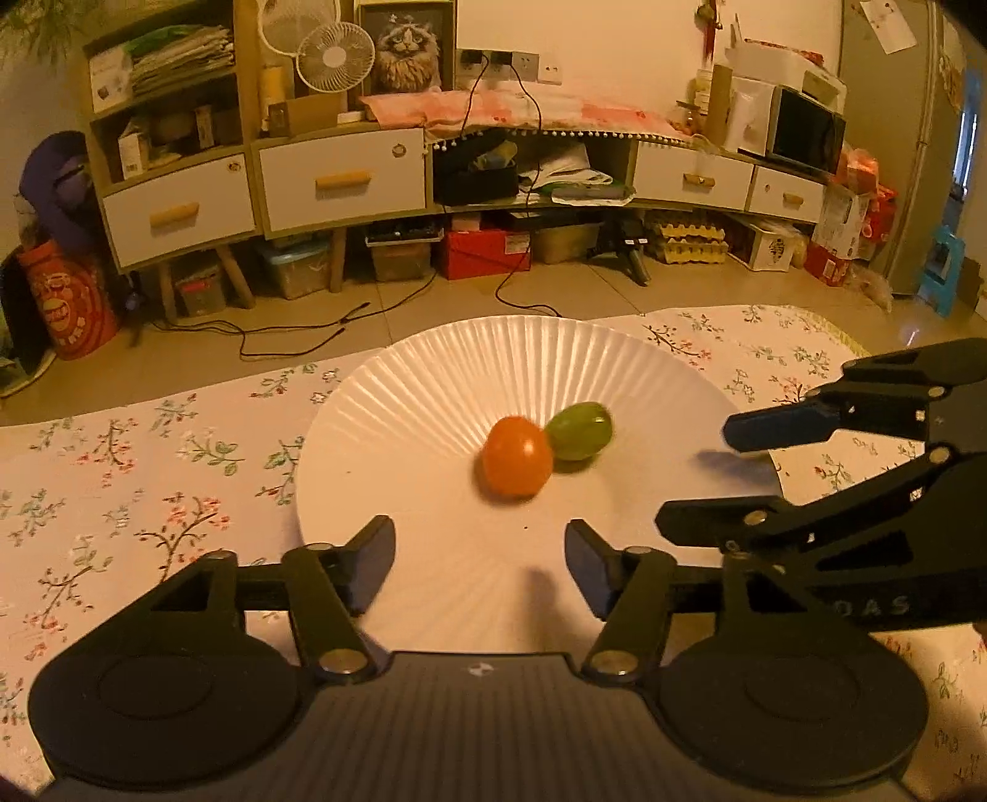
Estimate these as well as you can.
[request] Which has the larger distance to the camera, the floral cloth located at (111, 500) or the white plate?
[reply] the floral cloth
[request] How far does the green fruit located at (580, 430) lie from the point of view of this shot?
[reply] ~21.1 centimetres
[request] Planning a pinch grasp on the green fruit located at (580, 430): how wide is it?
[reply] ~3.1 centimetres
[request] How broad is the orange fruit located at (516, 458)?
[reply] ~3.3 centimetres
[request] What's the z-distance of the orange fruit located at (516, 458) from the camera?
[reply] ~20.3 centimetres
